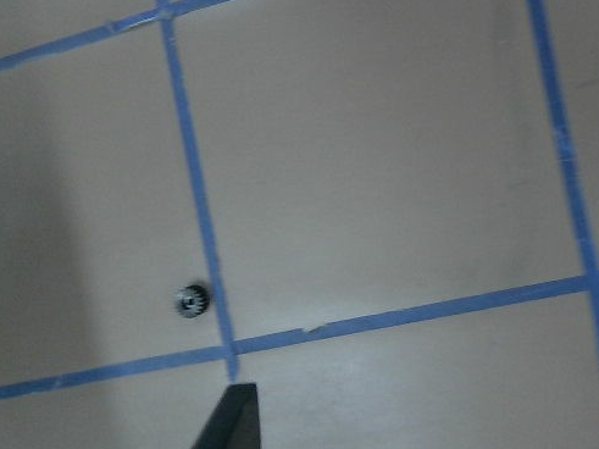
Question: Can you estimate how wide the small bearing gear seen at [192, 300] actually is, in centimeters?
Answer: About 2.6 cm, judging by the image.

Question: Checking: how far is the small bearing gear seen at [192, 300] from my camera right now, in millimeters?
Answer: Looks like 394 mm.

